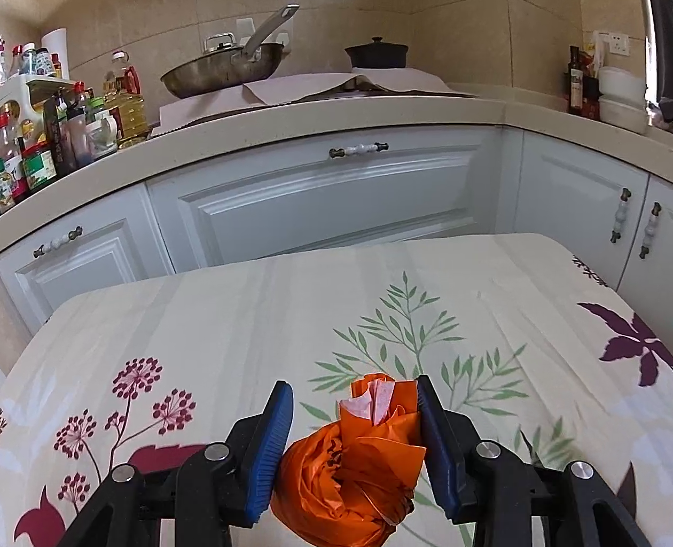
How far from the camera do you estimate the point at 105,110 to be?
0.55 metres

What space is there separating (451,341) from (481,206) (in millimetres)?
661

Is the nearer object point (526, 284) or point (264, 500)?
point (264, 500)

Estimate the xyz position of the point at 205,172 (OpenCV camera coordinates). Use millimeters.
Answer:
(-226, -179, 519)

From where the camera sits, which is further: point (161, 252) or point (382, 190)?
point (382, 190)

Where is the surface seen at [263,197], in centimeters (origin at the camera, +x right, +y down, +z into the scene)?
(-13.5, -14.1, 58.4)

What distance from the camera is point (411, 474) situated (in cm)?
7.3

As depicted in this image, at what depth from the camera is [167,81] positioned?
619 mm

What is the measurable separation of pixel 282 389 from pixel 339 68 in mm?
1173

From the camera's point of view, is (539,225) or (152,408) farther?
(539,225)

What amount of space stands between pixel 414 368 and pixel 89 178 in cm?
56.1

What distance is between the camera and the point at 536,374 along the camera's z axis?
208mm

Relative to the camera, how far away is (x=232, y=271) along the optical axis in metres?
0.39

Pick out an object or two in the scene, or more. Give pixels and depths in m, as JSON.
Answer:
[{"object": "flowered tablecloth", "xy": [240, 334], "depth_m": 0.289}, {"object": "wok", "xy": [224, 72], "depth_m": 0.599}, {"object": "crumpled orange plastic bag", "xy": [355, 483], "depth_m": 0.074}]

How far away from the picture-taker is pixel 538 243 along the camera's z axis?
383 mm

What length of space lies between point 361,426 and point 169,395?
211 mm

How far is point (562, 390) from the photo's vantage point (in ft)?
0.62

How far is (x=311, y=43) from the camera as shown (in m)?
0.92
